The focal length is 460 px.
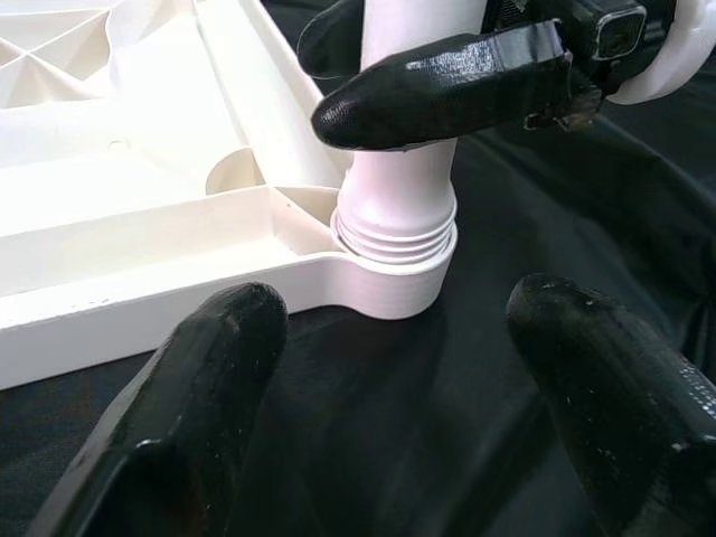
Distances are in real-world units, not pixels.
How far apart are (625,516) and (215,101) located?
24.4cm

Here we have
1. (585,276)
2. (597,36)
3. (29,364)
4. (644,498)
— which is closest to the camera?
(644,498)

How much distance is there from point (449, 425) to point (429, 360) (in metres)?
0.027

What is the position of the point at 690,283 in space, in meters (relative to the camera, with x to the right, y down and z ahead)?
(0.170, 0.007, 0.234)

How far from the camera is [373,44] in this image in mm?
128

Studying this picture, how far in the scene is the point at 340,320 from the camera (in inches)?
7.51

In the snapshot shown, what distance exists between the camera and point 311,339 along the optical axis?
184mm

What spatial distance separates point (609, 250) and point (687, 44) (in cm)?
16.1

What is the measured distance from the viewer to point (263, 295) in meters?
0.094

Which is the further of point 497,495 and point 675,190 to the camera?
point 675,190

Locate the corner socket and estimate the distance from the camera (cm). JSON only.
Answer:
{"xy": [392, 285], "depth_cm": 17.3}

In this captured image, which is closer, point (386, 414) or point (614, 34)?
point (614, 34)

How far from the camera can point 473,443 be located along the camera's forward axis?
0.531ft

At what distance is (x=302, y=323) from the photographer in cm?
19.0

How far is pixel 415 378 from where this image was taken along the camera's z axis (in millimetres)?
177

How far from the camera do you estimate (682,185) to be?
27.8cm

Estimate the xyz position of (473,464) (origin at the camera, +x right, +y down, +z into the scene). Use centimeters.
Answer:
(3.9, 6.8, 15.8)

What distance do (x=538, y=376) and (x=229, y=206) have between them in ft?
0.430
